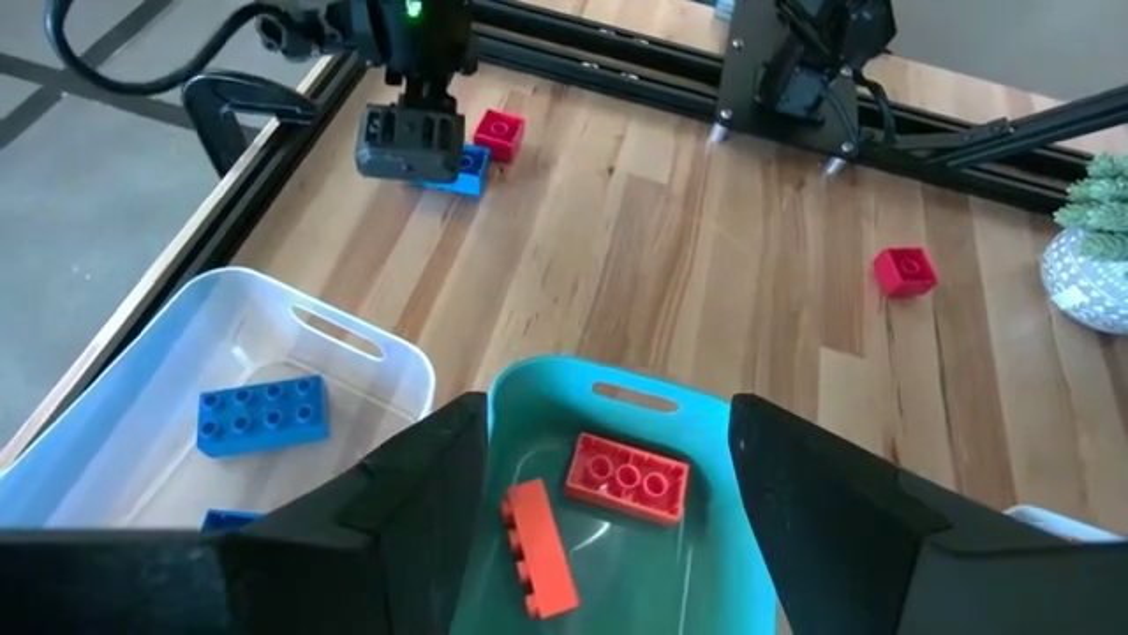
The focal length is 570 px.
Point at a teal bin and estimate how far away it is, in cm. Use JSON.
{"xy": [675, 579], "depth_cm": 31.0}
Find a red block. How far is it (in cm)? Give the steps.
Pixel: (903, 267)
Edge pixels: (877, 275), (933, 269)
Span in the image = √((933 - 877)² + (275 - 269)²) = 56 px
True span ≈ 3.9 cm
Depth = focal length × true span / span in the image = 570 × 3.9 / 56 = 39.7 cm
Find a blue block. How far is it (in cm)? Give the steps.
Pixel: (259, 417)
Edge pixels: (256, 384), (266, 450)
Span in the image = √((266 - 256)² + (450 - 384)²) = 67 px
True span ≈ 3.7 cm
Depth = focal length × true span / span in the image = 570 × 3.7 / 67 = 31.5 cm
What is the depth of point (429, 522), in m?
0.071
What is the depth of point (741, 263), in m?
0.427
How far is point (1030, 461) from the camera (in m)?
0.372
